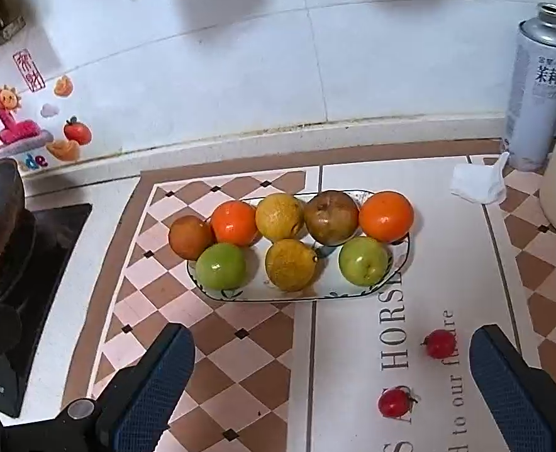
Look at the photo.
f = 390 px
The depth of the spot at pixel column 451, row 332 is 36.0 cm.
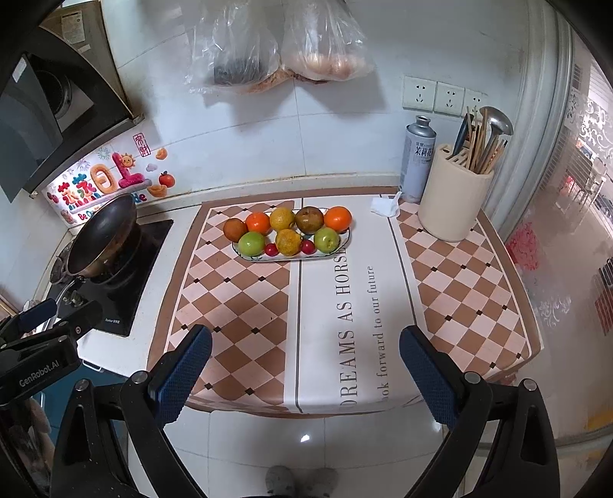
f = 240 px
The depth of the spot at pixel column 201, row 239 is 61.4 cm.
